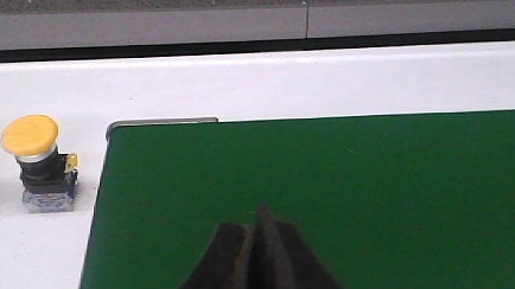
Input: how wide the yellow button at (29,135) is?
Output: 3.6 centimetres
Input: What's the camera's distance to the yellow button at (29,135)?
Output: 40.2 centimetres
